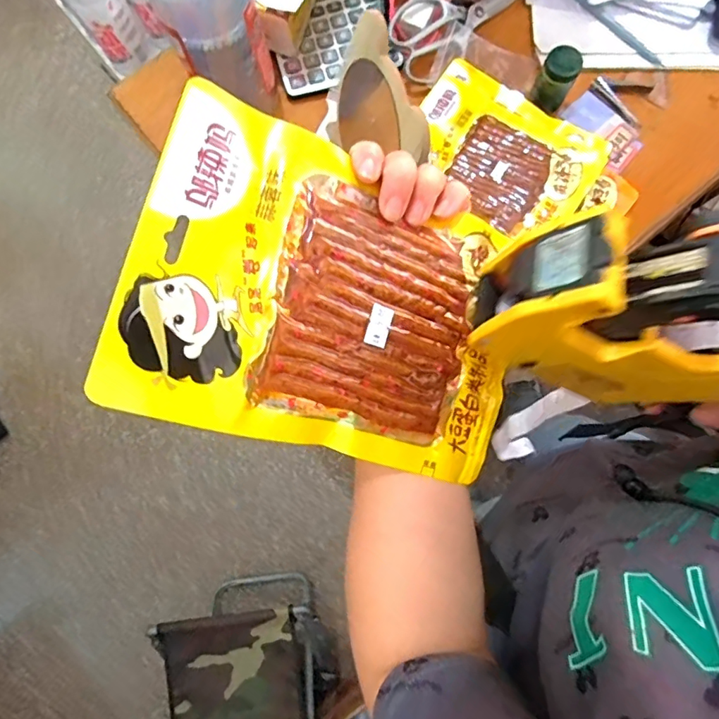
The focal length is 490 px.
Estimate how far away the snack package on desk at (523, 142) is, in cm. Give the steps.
Edges: (420, 106), (584, 199)
Actual size ≈ 22.5 cm
Size in pixels = √((584 - 420)² + (199 - 106)²) = 189 px
Depth = focal length × actual size / size in pixels = 490 × 22.5 / 189 = 58.3 cm
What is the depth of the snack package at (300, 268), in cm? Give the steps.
Edges: (120, 268), (501, 393)
Actual size ≈ 21.5 cm
Size in pixels = √((501 - 120)² + (393 - 268)²) = 401 px
Depth = focal length × actual size / size in pixels = 490 × 21.5 / 401 = 26.3 cm
